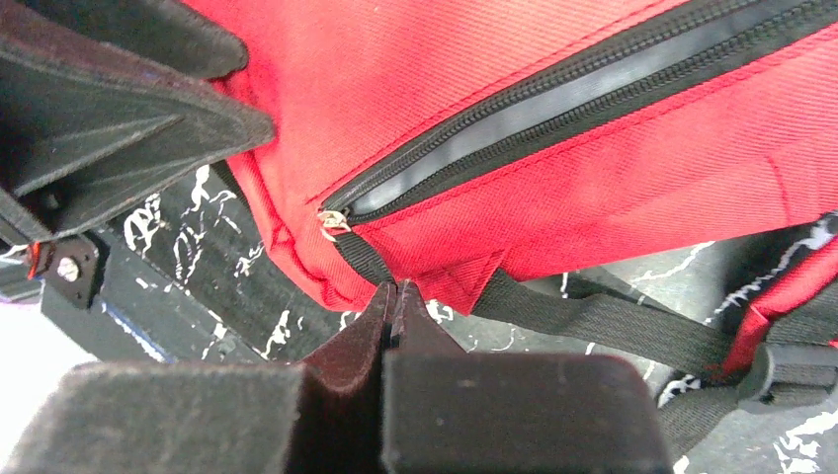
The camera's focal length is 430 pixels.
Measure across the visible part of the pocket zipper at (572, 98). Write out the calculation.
True span ≈ 2.1 cm
Edges: (558, 64), (586, 130)
Apparent span = √((586 − 558)² + (130 − 64)²) = 72 px
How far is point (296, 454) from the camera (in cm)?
3.6
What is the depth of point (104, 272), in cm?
34.3
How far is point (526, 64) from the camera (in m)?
0.12
